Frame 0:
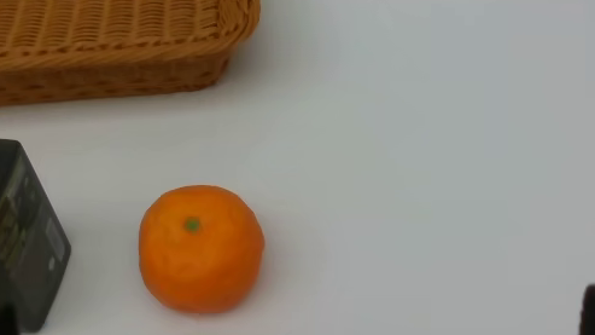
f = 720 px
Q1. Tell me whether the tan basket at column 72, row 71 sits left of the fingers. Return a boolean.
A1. True

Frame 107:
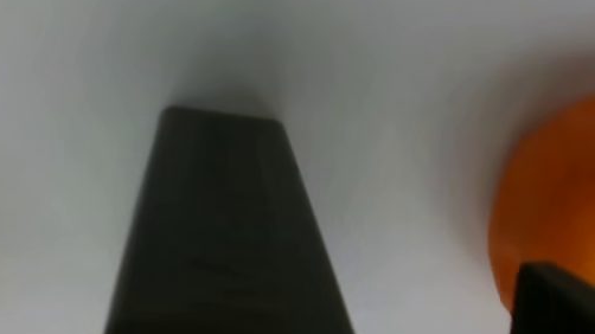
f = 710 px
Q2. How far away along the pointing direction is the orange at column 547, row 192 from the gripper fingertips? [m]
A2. 0.048

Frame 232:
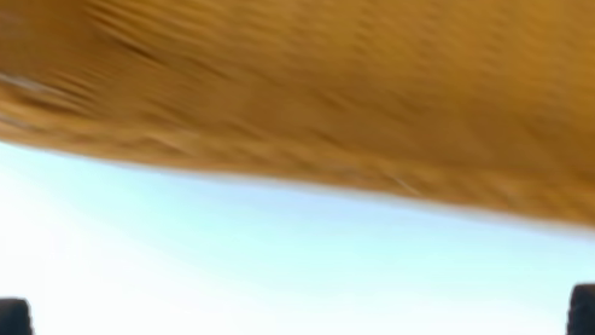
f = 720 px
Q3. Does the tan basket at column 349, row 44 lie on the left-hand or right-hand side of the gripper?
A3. right

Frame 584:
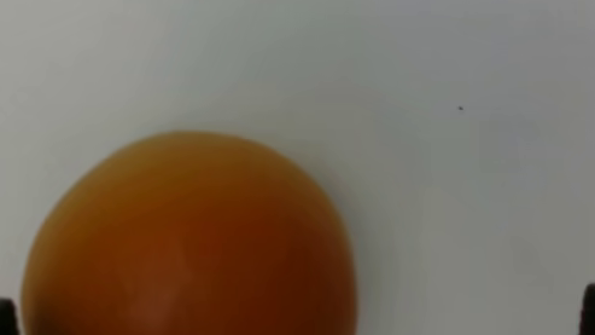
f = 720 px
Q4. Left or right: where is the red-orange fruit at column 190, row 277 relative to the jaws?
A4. left

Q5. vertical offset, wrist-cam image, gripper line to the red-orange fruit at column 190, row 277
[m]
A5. 0.009 up

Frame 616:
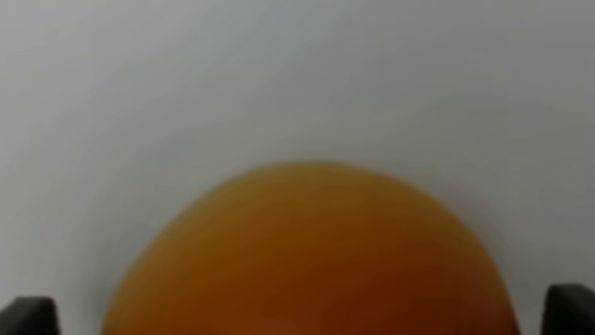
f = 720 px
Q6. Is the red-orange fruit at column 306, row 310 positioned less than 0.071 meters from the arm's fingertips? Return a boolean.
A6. True

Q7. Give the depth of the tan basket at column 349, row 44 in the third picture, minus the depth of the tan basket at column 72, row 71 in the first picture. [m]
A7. -0.241

